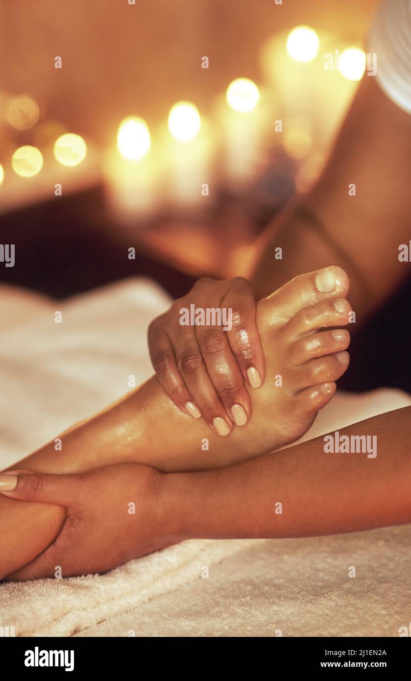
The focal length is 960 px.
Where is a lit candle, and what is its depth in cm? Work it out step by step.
Pixel: (242, 129)
Edge pixels: (241, 182), (242, 78)
Size in the image = √((242 − 241)² + (182 − 78)²) = 104 px
True size ≈ 12.0 cm
Distance from the camera = focal length × true size ÷ size in the image = 960 × 12.0 ÷ 104 = 110.8 cm
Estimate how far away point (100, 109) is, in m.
1.205
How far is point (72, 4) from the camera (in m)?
1.130
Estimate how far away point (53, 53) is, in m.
1.155
